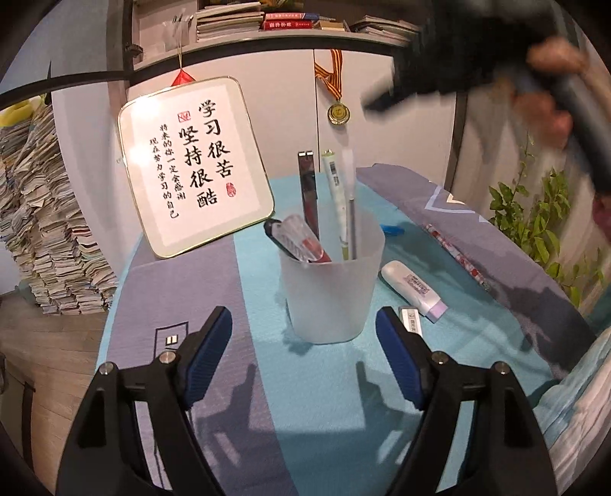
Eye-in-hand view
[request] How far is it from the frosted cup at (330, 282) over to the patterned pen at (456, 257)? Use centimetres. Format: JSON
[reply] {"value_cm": 21.2}
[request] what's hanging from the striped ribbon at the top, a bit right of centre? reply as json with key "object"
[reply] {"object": "gold medal"}
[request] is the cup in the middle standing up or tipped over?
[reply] standing upright
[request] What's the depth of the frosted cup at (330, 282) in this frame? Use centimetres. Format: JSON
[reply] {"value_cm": 13.5}
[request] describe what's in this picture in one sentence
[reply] A gripper's two fingers reach over a blue and purple-grey cloth toward a frosted cup of pens, with a few stationery items beside it, white cabinets with a Chinese calligraphy sign and a medal behind, and a blurry dark device held by a hand at upper right.
